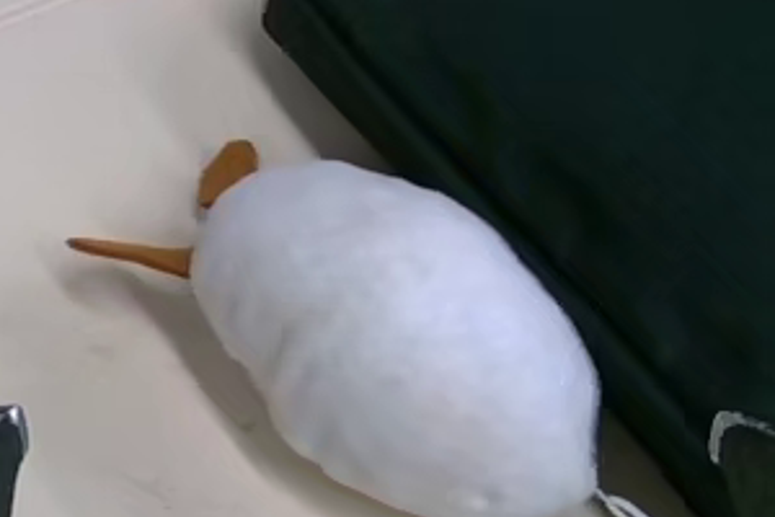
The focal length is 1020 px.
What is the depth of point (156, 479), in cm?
21.8
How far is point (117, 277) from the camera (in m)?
0.25
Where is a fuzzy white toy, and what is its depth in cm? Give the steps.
Location: (396, 339)
Edges: (350, 484), (536, 280)
Apparent size = sqrt((536 - 350)**2 + (484 - 280)**2) = 276 px
True size ~ 5.5 cm
Depth = focal length * true size / apparent size = 1020 * 5.5 / 276 = 20.3 cm
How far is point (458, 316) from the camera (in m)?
0.19
